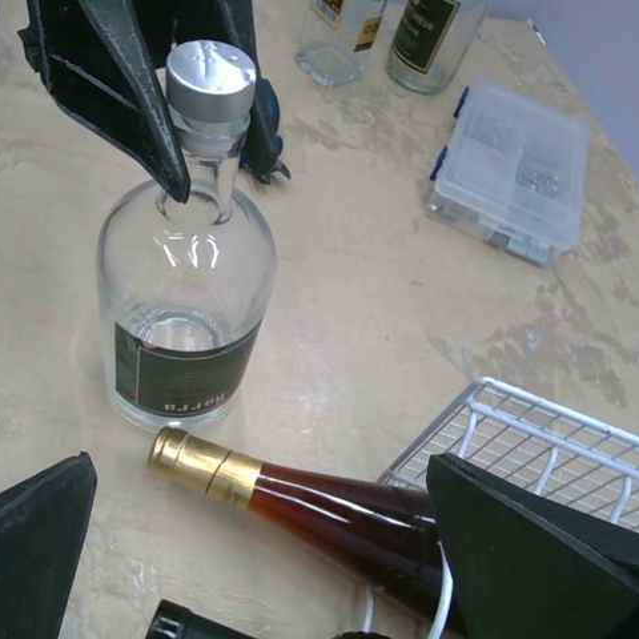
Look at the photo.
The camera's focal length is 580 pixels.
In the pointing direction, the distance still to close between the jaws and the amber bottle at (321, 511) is 8 cm.
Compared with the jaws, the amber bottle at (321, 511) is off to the right.
